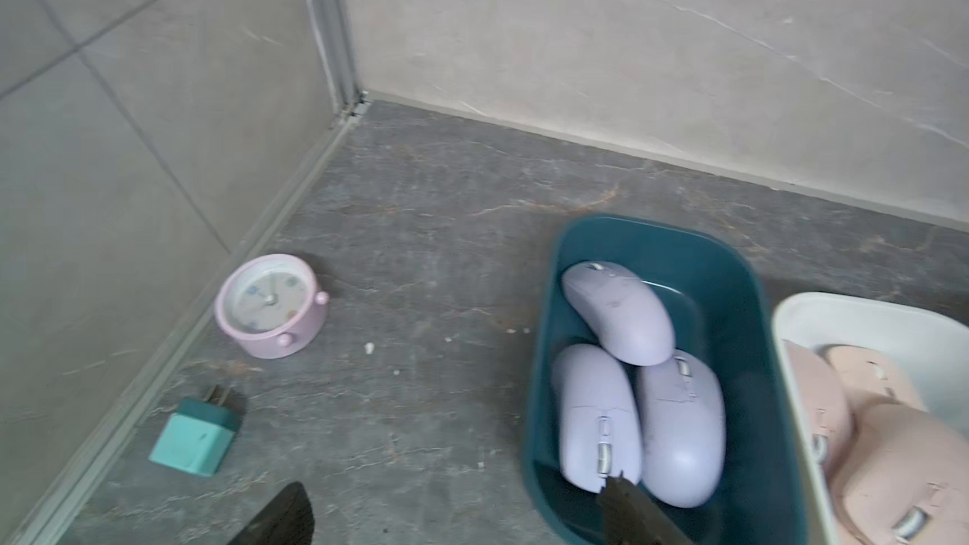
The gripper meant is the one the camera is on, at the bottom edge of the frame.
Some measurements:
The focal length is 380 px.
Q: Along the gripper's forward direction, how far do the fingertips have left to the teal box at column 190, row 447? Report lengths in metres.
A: about 0.140 m
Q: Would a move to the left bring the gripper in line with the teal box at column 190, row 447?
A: yes
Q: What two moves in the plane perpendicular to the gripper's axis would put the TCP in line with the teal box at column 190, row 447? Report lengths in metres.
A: left 0.197 m, then down 0.132 m
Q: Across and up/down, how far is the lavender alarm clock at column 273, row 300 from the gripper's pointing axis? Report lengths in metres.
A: left 0.166 m, then down 0.069 m
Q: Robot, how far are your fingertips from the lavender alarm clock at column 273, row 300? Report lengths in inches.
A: about 11.8 in
